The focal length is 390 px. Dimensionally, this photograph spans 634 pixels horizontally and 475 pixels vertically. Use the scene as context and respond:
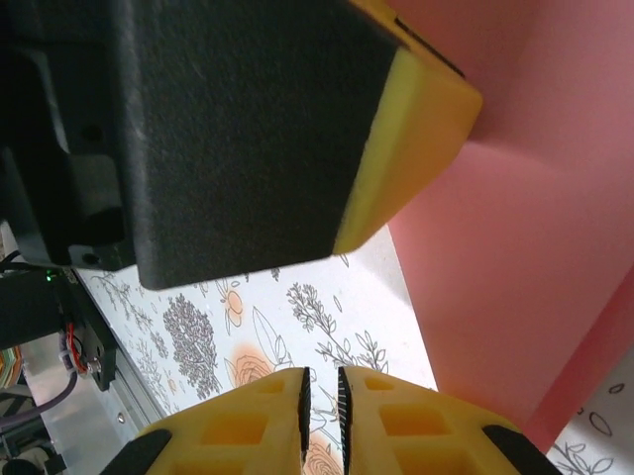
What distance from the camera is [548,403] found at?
0.288 ft

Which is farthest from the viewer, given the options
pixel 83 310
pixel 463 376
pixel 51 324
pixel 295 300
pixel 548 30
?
pixel 51 324

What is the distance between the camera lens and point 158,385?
266mm

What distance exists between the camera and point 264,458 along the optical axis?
0.184 ft

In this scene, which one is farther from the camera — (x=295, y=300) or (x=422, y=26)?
(x=295, y=300)

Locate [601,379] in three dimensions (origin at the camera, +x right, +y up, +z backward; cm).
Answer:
(5.9, -3.0, -8.0)

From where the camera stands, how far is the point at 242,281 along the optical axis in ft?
0.542

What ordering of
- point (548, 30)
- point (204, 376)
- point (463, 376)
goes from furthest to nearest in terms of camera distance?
point (204, 376)
point (463, 376)
point (548, 30)

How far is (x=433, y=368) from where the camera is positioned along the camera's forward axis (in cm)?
10.8

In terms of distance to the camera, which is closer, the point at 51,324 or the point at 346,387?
the point at 346,387

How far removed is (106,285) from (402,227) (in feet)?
0.888

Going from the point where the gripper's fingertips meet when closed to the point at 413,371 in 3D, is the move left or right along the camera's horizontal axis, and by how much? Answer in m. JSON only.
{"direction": "right", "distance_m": 0.026}

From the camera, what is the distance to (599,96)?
0.070 meters

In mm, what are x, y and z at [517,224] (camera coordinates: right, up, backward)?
(44, 3, -85)

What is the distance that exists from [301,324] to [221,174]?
99mm

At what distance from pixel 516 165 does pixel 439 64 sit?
3.4 cm

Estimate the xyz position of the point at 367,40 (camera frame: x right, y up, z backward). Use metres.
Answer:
(0.005, 0.023, -0.045)

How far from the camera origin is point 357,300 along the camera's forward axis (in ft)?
0.402

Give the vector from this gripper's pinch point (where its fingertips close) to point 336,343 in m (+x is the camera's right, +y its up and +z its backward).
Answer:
(0.004, -0.001, -0.040)

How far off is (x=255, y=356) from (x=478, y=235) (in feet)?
0.384

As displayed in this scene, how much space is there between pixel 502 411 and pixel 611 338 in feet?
0.106

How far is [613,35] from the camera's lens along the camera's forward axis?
0.221 feet

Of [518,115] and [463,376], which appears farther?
[463,376]

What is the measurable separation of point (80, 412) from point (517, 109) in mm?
571

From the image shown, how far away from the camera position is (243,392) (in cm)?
7.6

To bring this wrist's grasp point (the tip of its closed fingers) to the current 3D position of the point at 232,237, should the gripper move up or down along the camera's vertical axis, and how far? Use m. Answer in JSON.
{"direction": "up", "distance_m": 0.036}

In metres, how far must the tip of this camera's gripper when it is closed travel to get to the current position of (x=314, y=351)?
0.050
